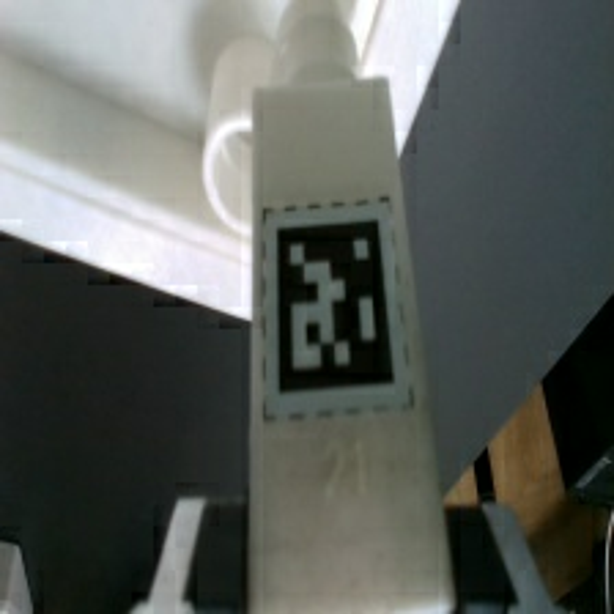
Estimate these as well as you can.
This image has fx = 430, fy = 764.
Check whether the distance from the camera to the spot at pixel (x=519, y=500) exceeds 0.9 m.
Yes
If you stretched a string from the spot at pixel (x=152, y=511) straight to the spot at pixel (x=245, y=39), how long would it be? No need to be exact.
Roughly 0.26 m
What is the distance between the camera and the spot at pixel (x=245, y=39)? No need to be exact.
Roughly 0.16 m
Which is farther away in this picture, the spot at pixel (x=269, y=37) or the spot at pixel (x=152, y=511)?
The spot at pixel (x=152, y=511)
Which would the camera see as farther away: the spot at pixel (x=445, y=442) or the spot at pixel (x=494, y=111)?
The spot at pixel (x=445, y=442)
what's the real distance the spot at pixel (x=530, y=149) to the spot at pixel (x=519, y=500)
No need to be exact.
Roughly 2.10 m
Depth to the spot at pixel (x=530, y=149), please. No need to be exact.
Roughly 0.19 m
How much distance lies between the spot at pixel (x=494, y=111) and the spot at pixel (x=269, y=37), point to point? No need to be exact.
Roughly 0.09 m
